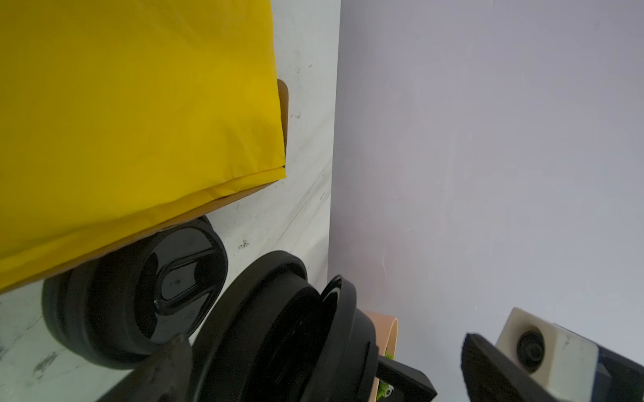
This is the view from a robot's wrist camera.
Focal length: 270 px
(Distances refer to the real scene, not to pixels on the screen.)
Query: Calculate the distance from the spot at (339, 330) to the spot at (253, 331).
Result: Approximately 3.7 cm.
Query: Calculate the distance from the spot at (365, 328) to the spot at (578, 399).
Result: Approximately 9.4 cm.
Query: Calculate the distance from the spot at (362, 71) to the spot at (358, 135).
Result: Approximately 9.3 cm.
